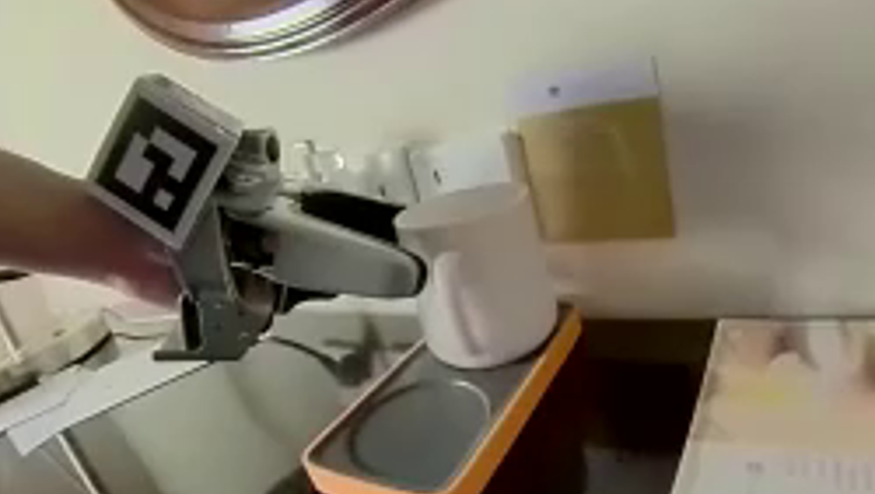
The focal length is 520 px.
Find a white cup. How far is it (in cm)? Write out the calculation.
Pixel: (484, 306)
Edges: (420, 293), (545, 260)
Size in the image = √((545 − 420)² + (293 − 260)²) = 129 px
True size ≈ 7.3 cm
Depth = focal length × true size / size in the image = 520 × 7.3 / 129 = 29.4 cm
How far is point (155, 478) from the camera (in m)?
0.292
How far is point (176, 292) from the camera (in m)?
0.278
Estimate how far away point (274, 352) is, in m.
0.444
